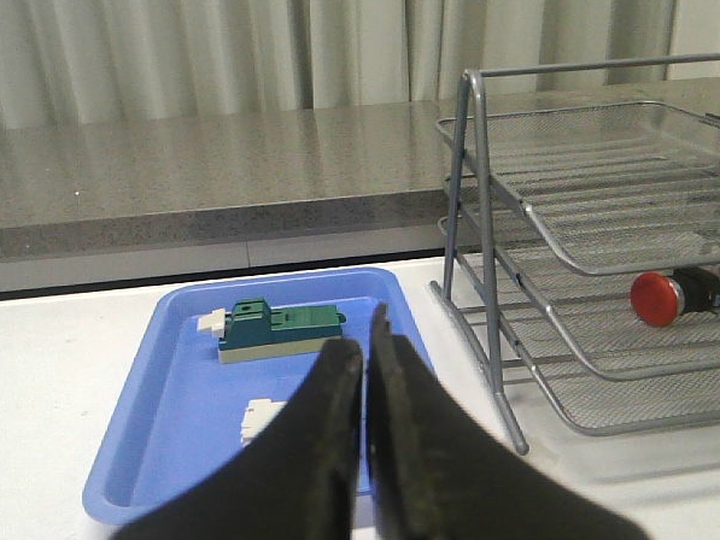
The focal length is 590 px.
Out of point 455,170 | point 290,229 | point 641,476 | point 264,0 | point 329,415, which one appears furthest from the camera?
point 264,0

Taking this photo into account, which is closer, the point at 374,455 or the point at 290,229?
the point at 374,455

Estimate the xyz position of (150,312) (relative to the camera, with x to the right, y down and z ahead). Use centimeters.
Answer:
(-23.7, 4.8, 67.7)

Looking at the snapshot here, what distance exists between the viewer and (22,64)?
3.702ft

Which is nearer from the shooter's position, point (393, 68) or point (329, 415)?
point (329, 415)

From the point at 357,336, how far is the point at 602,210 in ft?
0.870

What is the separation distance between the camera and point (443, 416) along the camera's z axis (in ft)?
0.283

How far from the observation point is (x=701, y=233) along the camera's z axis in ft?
1.419

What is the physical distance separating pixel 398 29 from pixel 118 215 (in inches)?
28.87

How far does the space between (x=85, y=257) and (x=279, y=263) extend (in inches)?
9.10

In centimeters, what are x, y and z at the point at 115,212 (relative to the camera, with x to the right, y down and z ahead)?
(-29.4, -6.9, 71.3)

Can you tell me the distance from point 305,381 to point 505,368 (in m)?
0.459

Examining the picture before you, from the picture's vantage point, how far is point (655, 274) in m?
0.407

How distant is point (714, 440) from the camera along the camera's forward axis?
1.466 feet

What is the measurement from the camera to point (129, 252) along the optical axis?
72.4 centimetres

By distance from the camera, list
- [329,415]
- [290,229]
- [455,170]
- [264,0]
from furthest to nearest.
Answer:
[264,0], [290,229], [455,170], [329,415]

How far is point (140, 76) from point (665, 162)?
3.210 ft

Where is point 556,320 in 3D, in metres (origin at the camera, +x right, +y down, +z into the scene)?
(0.125, 0.032, 0.379)

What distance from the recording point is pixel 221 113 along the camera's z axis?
1221 mm

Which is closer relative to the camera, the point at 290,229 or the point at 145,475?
the point at 145,475

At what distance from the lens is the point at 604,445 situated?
0.459m

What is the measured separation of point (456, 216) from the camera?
1.903 ft

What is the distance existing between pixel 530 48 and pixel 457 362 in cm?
90.6
